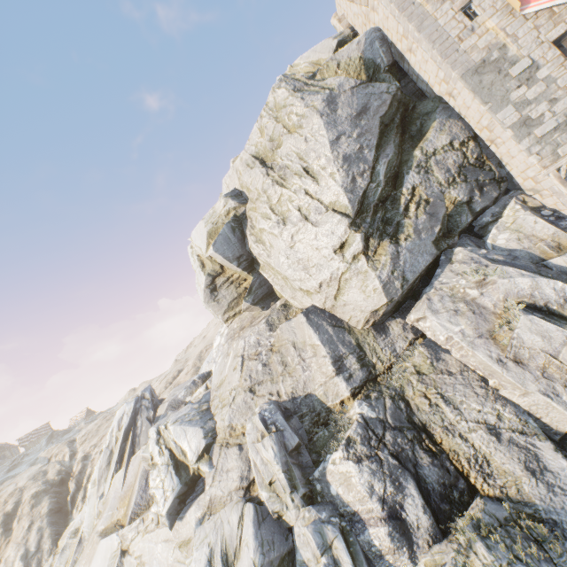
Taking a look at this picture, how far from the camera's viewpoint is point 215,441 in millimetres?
14969

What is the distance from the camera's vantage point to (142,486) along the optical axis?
54.9 feet

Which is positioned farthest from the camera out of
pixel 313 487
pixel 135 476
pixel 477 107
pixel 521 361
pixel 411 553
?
pixel 135 476

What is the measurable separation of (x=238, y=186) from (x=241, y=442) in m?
16.2

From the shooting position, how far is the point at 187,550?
12.6 metres

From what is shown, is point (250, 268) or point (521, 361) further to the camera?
point (250, 268)

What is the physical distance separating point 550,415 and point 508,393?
118cm

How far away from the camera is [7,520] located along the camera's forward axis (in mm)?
25594

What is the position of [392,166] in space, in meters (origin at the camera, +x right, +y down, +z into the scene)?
(5.27, -5.65, 13.76)

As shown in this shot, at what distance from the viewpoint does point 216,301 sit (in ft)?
70.3

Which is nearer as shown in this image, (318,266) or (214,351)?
(318,266)

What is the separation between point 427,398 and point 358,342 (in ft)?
12.2

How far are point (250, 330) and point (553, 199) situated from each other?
1650 cm

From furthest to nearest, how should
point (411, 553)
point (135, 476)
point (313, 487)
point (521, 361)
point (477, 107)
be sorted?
1. point (135, 476)
2. point (477, 107)
3. point (313, 487)
4. point (521, 361)
5. point (411, 553)

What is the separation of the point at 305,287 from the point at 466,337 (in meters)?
7.82

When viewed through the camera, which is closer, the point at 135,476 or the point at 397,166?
the point at 397,166

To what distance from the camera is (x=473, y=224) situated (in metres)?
14.1

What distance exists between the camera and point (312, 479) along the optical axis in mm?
11133

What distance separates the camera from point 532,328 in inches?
387

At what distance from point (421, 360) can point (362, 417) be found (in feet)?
11.6

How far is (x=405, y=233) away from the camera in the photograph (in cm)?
1305

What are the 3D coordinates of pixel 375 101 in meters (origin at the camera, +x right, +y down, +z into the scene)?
(4.62, -9.18, 14.29)

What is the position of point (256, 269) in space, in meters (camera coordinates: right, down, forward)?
(-1.87, -0.95, 19.64)
